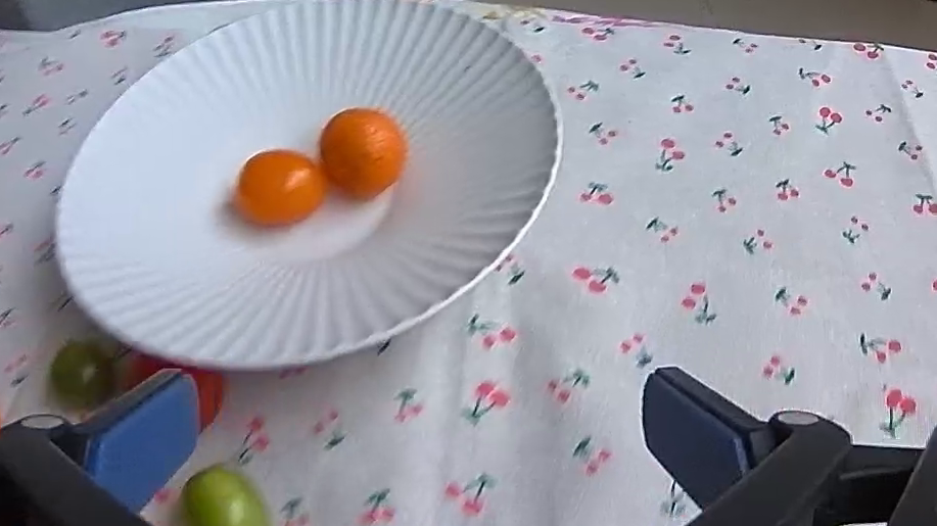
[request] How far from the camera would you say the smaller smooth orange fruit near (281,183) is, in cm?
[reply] approximately 30.5 cm
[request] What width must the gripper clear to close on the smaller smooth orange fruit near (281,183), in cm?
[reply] approximately 3.6 cm
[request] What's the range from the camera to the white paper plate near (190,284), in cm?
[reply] approximately 28.2 cm
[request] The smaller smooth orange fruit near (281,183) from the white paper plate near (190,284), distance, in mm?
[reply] approximately 55 mm
